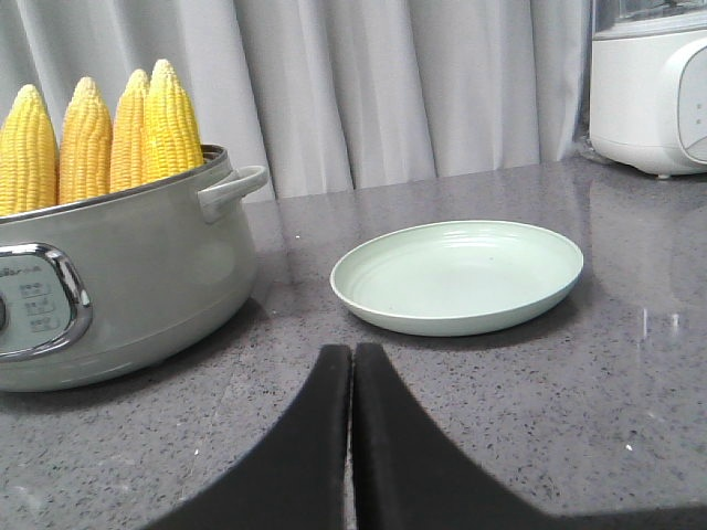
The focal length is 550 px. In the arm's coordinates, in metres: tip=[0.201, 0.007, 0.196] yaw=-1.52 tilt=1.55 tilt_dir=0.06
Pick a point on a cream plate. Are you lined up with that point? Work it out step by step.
Cream plate: at (453, 278)
Spot straight below the gripper: below the picture
Gap right in the picture ~ 0.066 m
Gap up in the picture ~ 0.317 m
Picture right, in the arm's axes = (cos(yaw), sin(yaw)) = (cos(-1.52), sin(-1.52)) = (0.051, -0.999)
Picture up, in the arm's axes = (-sin(yaw), cos(yaw)) = (0.999, 0.051)
Move = gap right * picture right + gap up * picture up = 0.066 * (0.051, -0.999) + 0.317 * (0.999, 0.051) = (0.320, -0.050) m
Target = tip + move = (0.201, 0.007) + (0.320, -0.050) = (0.521, -0.043) m
Length of the move = sqrt(0.320**2 + (-0.050)**2) = 0.324 m
Lined up (within 0.02 m)? 0.324 >= 0.02, so no
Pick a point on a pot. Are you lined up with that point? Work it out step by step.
Pot: at (118, 278)
Spot straight below the gripper: below the picture
Gap right in the picture ~ -0.162 m
Gap up in the picture ~ 0.223 m
Picture right, in the arm's axes = (cos(yaw), sin(yaw)) = (cos(-1.52), sin(-1.52)) = (0.051, -0.999)
Picture up, in the arm's axes = (-sin(yaw), cos(yaw)) = (0.999, 0.051)
Move = gap right * picture right + gap up * picture up = -0.162 * (0.051, -0.999) + 0.223 * (0.999, 0.051) = (0.215, 0.173) m
Target = tip + move = (0.201, 0.007) + (0.215, 0.173) = (0.416, 0.180) m
Length of the move = sqrt(0.215**2 + 0.173**2) = 0.276 m
Lined up (within 0.02 m)? 0.276 >= 0.02, so no
